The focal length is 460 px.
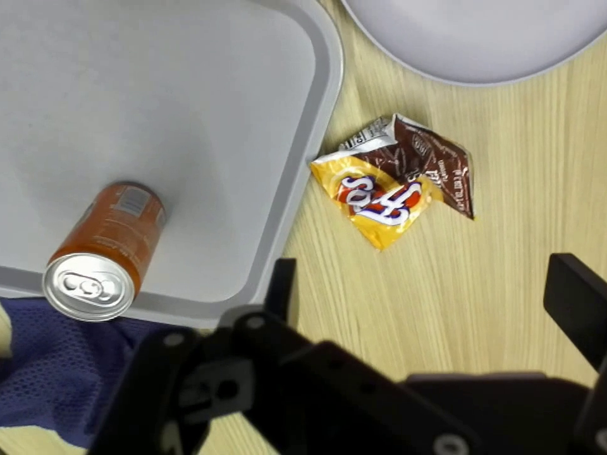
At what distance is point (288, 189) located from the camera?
1.252 feet

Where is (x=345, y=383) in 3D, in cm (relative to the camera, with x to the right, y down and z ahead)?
(0.8, 2.8, 8.4)

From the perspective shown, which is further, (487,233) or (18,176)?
(487,233)

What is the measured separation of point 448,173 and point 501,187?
0.324ft

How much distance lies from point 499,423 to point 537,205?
1.307 feet

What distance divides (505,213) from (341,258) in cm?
16.2

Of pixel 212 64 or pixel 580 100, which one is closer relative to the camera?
pixel 212 64

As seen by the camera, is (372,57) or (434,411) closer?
(434,411)

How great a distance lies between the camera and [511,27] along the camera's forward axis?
33.8cm

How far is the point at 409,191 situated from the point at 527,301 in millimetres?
215

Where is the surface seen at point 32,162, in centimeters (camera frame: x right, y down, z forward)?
(-20.6, -5.0, 36.7)

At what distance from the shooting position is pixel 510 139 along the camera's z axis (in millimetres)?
390

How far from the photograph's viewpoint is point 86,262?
0.297 metres

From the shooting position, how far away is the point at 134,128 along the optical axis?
35.9 centimetres

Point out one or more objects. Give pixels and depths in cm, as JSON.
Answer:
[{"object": "orange Fanta can", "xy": [107, 230], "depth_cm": 31.3}, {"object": "grey tray", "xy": [210, 126], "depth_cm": 36.3}, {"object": "purple-blue cloth", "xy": [53, 373], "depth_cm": 40.9}, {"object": "crumpled yellow-brown snack wrapper", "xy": [363, 201], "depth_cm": 36.4}]

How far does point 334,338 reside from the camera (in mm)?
487

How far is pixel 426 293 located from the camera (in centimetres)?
46.7

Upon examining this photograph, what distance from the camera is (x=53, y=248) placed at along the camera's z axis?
1.333 feet
